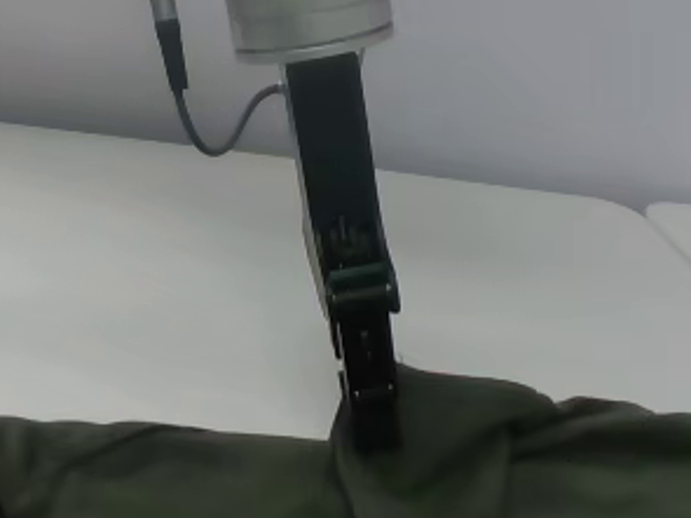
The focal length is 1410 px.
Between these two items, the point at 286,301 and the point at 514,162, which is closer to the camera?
the point at 286,301

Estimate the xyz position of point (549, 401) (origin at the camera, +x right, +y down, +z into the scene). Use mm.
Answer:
(88, 62, 617)

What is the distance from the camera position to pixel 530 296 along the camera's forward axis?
0.74 m

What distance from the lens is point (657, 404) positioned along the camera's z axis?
66.6 cm

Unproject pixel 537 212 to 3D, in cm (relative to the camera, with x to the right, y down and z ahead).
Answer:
(11.5, -2.8, 85.8)

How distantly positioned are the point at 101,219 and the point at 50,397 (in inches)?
7.01

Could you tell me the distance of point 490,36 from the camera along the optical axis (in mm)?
831

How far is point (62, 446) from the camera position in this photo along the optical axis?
0.50 meters

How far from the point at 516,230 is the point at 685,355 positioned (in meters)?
0.14

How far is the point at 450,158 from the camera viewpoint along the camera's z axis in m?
0.87

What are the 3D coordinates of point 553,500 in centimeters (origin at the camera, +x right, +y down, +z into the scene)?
(8.2, 9.6, 56.6)

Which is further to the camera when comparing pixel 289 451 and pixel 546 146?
pixel 546 146

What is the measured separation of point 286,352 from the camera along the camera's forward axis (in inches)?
25.04

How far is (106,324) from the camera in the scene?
2.045ft

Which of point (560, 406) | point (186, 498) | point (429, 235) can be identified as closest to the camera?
point (186, 498)

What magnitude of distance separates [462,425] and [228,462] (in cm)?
10.4

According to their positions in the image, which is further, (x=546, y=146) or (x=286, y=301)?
(x=546, y=146)

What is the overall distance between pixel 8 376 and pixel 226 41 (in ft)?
1.00

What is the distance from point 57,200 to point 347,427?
256mm

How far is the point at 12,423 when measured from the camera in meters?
0.50

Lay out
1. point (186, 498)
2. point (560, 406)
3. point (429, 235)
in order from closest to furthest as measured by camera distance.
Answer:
point (186, 498) → point (560, 406) → point (429, 235)

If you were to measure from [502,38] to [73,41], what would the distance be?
0.25 m

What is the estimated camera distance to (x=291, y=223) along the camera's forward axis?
2.513 ft
